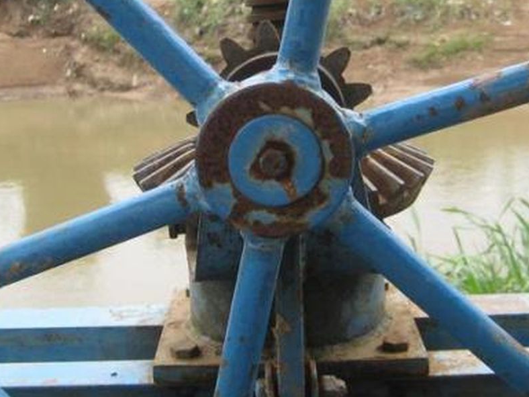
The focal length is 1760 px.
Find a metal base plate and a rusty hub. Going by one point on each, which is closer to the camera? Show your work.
Metal base plate: pixel (329, 359), depth ≈ 152.8 cm
Rusty hub: pixel (274, 161), depth ≈ 130.3 cm
Depths: 130.3 < 152.8
Closer: rusty hub
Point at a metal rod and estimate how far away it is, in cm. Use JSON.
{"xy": [508, 87], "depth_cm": 133.5}
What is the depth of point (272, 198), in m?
1.309
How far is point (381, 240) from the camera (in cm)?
136.4
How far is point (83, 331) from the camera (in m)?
1.612
